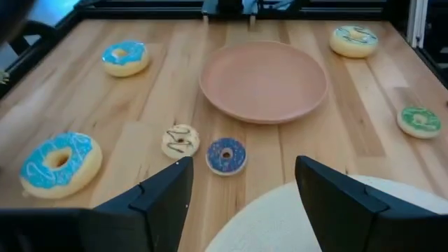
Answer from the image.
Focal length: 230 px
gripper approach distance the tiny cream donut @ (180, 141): 16.1 cm
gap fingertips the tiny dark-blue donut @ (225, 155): 16.3 cm
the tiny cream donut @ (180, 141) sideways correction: left 6.7 cm
